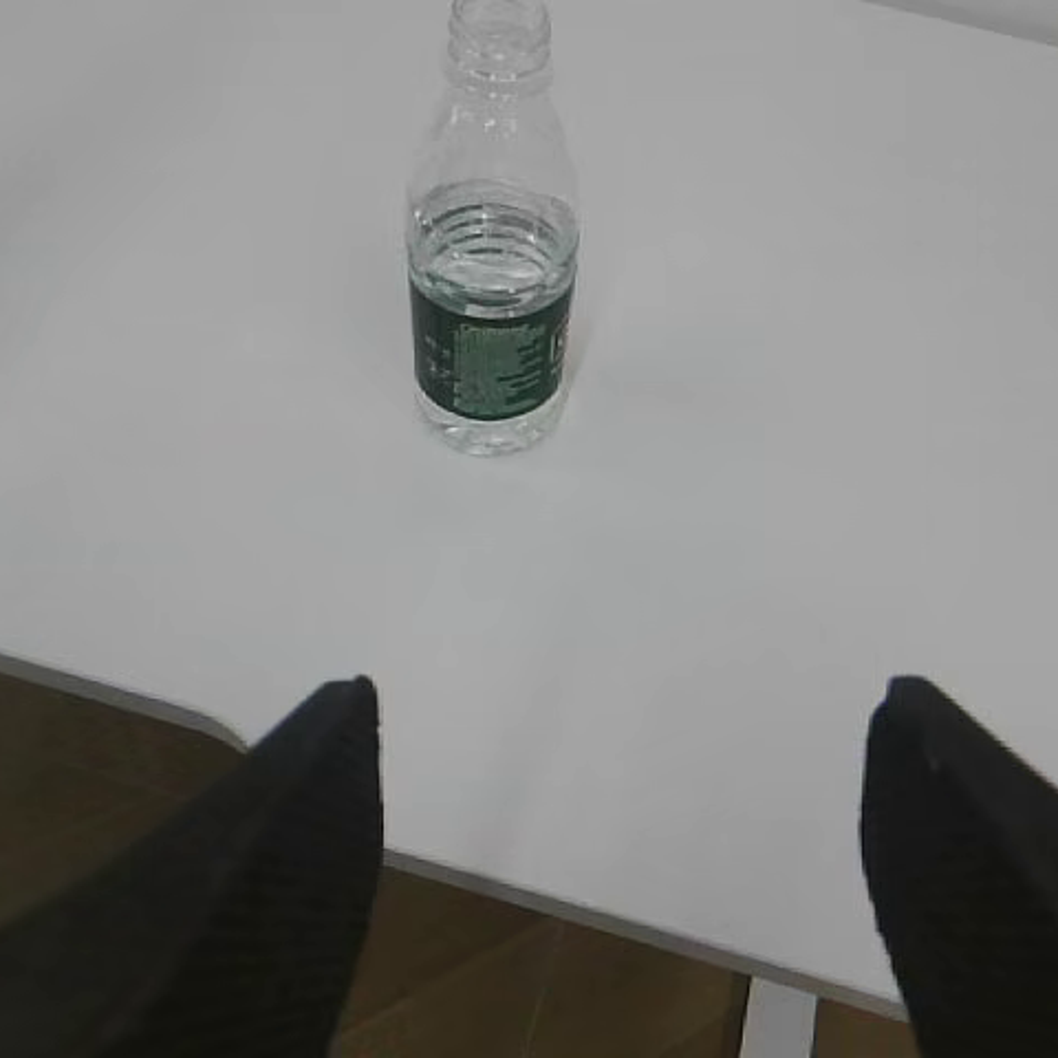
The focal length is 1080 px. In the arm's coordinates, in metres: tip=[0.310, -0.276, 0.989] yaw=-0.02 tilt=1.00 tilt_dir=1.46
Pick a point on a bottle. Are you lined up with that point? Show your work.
Bottle: at (494, 247)
Spot straight below the gripper: (500, 1009)
Offset right in the image ≈ -0.016 m
Offset up in the image ≈ 0.218 m
Image right, in the arm's axes = (cos(yaw), sin(yaw)) = (cos(-0.02), sin(-0.02)) = (1.000, -0.020)
Image up, in the arm's axes = (-sin(yaw), cos(yaw)) = (0.020, 1.000)
Move = offset right × image right + offset up × image up = -0.016 × (1.000, -0.020) + 0.218 × (0.020, 1.000) = (-0.012, 0.218) m
Target = tip + move = (0.310, -0.276) + (-0.012, 0.218) = (0.298, -0.058) m
Distance to move = √((-0.012)² + 0.218²) = 0.218 m
Lined up (within 0.02 m)? 0.218 ≥ 0.02, so no
